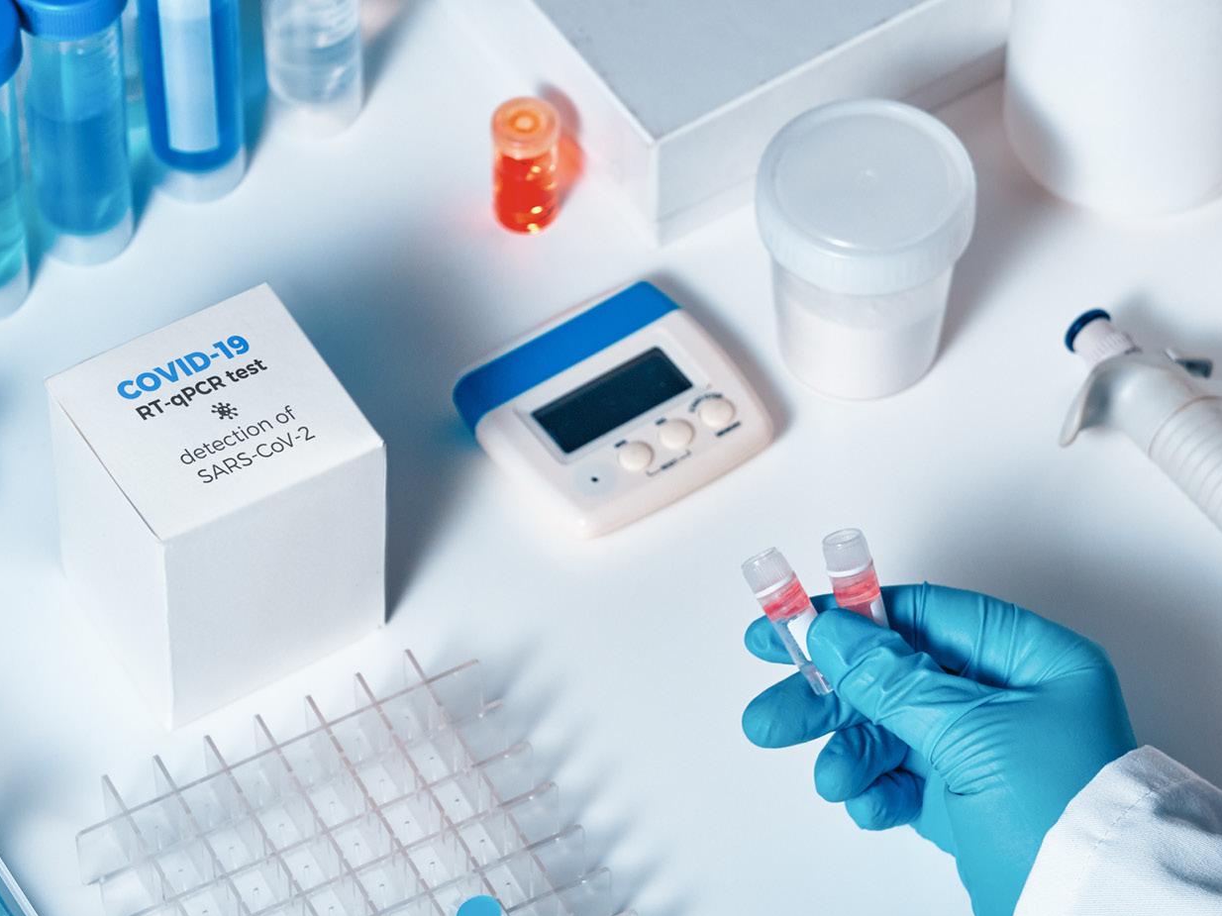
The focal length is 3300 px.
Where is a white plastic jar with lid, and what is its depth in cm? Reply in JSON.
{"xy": [862, 243], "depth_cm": 94.8}
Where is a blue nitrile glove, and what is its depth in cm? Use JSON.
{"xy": [951, 728], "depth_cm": 89.2}
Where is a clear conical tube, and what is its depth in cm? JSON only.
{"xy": [785, 610], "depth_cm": 89.8}
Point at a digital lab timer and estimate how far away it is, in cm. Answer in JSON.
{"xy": [612, 411], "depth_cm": 98.1}
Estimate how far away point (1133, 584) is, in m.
0.97
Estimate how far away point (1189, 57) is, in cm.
98.8
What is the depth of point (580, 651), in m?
0.95
